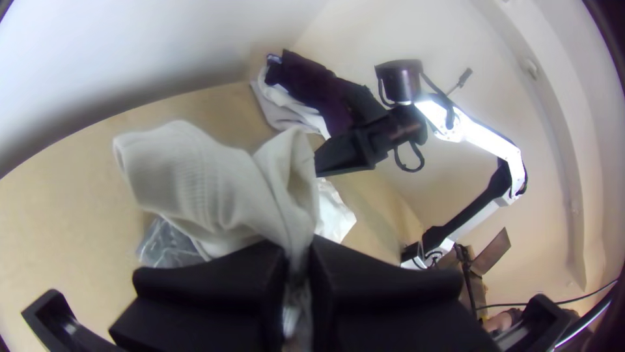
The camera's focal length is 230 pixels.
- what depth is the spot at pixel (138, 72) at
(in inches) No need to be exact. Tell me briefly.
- From the viewpoint of this photo, the spot at pixel (138, 72) is 17 in away.
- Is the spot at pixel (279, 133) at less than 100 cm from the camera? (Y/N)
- Y
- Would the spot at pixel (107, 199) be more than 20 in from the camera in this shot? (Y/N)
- N
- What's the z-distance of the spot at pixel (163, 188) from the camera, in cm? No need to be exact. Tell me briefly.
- The spot at pixel (163, 188) lies at roughly 9 cm from the camera.
